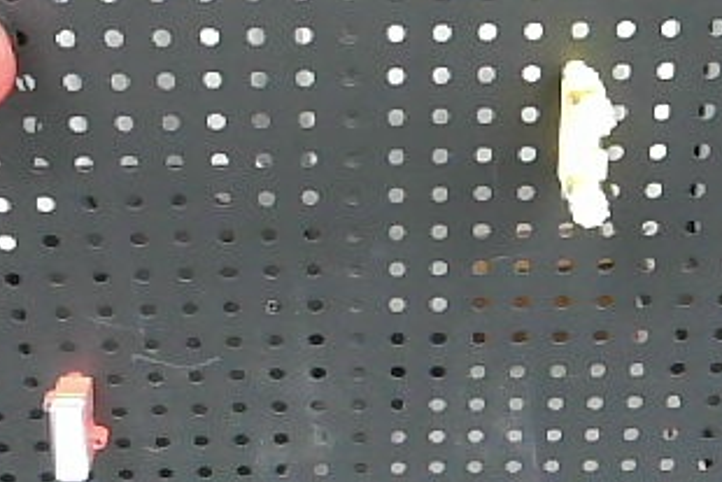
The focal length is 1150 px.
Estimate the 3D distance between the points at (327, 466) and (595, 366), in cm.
11.8
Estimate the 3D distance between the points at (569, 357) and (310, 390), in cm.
10.3
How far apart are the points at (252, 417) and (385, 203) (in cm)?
11.0
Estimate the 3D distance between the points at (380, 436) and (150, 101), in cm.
16.9
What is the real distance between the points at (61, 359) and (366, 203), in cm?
13.7
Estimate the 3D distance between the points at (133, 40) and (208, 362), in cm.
13.4
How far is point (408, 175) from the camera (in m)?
0.417
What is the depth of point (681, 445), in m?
0.470
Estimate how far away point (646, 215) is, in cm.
42.4
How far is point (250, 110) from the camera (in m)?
0.401
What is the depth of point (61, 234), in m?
0.418
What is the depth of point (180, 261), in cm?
42.6
